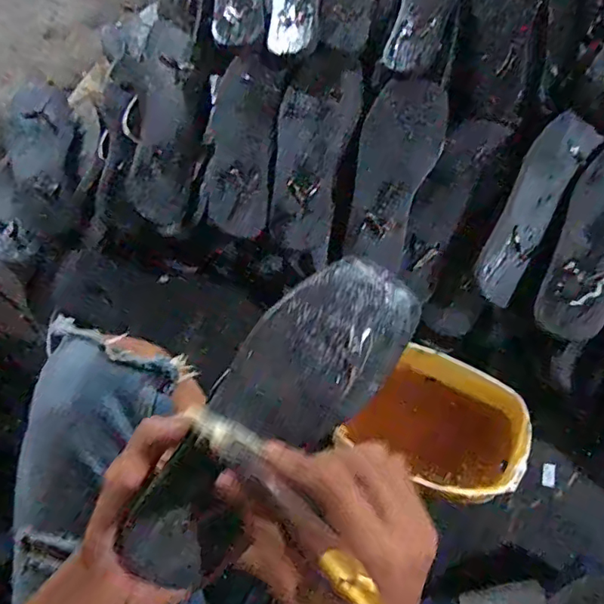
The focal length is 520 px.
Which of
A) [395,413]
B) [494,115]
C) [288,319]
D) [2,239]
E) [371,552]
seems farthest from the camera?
[2,239]

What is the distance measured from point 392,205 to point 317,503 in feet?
1.418

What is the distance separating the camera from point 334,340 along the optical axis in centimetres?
33.3

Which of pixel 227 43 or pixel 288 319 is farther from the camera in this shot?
pixel 227 43

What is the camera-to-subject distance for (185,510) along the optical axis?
0.320m

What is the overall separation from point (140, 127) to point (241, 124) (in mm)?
122

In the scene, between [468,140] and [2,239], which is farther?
[2,239]

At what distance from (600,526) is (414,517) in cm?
39.2

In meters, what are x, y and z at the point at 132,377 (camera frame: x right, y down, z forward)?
(-0.153, 0.069, 0.483)

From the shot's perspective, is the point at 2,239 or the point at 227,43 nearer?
the point at 227,43

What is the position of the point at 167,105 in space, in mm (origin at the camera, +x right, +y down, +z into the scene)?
(-165, -243, 655)

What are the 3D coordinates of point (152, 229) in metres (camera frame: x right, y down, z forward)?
(-0.177, -0.087, 0.633)

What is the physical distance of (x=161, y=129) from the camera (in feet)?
2.128

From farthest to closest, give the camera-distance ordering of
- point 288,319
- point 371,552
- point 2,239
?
point 2,239
point 288,319
point 371,552

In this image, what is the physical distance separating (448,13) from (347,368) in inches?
20.47

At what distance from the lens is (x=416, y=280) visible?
61.4 centimetres

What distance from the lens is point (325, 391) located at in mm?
332

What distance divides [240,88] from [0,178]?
462mm

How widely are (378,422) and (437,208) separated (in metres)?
0.261

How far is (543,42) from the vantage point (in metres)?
0.601

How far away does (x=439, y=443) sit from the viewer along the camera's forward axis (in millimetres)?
538

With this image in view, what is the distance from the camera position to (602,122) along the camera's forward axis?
1.899ft

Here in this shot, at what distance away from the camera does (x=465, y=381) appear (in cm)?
53.4
